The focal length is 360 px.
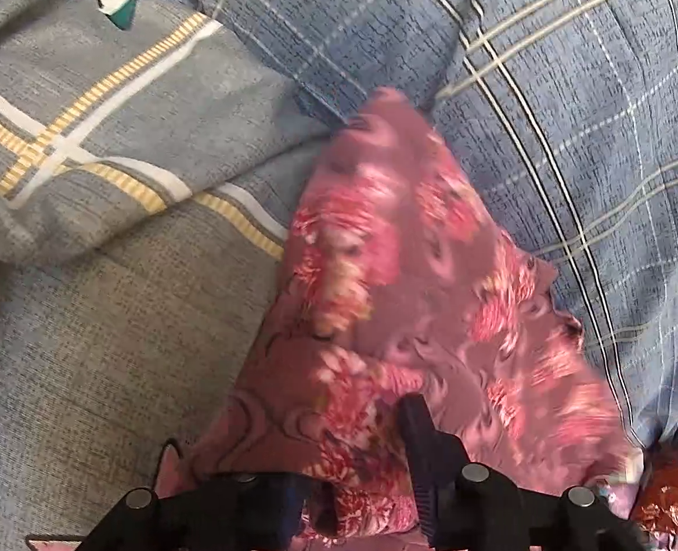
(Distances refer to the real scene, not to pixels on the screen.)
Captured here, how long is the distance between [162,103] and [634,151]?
27.1cm

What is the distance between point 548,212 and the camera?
0.213m

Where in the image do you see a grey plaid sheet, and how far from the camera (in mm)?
[58, 281], 80 mm

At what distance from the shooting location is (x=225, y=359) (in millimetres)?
110

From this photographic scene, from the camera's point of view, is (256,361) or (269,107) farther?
(269,107)

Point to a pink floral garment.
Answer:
[406,258]

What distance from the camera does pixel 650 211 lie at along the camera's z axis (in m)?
0.192

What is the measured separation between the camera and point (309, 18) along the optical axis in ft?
0.514

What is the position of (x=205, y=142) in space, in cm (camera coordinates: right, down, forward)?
(-5.4, -5.4, 13.0)

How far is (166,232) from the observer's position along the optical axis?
109 mm

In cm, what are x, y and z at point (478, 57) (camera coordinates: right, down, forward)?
(7.2, -12.1, 15.7)

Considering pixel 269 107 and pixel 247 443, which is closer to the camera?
pixel 247 443

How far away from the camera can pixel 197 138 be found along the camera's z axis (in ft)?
0.420

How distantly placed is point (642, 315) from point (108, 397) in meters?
0.403

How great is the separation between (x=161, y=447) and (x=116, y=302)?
4.4 centimetres

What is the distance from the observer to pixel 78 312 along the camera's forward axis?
8.2 centimetres

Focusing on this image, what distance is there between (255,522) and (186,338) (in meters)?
0.061

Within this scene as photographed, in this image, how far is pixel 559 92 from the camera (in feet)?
0.520
